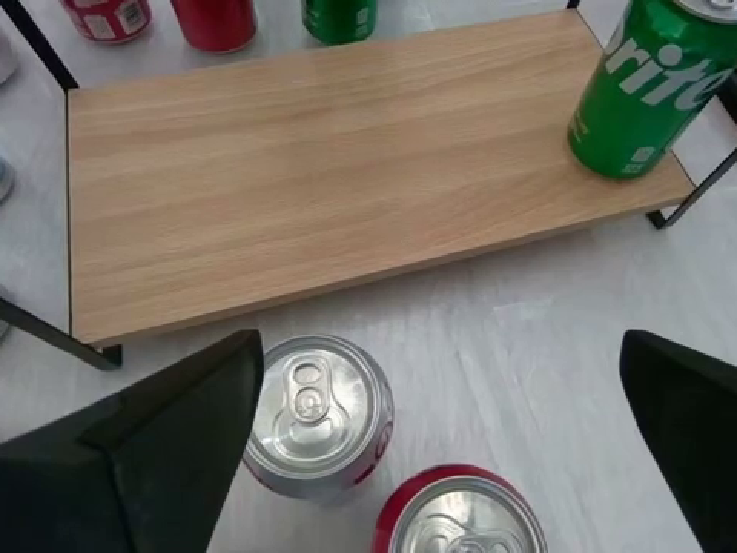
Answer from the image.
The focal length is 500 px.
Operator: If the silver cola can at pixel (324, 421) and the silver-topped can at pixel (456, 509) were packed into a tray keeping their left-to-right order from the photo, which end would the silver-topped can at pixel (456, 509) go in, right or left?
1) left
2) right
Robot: 2)
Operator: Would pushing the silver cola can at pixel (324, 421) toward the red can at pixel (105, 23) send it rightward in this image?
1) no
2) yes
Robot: 1)
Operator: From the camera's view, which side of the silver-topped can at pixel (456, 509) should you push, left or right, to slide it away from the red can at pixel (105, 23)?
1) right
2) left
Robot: 2)
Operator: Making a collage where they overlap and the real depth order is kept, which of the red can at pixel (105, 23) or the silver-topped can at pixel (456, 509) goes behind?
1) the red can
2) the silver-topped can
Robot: 1)
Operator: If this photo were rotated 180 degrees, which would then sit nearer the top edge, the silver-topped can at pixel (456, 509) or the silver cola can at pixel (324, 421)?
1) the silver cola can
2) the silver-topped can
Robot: 2)
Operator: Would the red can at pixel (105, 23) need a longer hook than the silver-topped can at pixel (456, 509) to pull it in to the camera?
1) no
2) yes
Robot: 2)
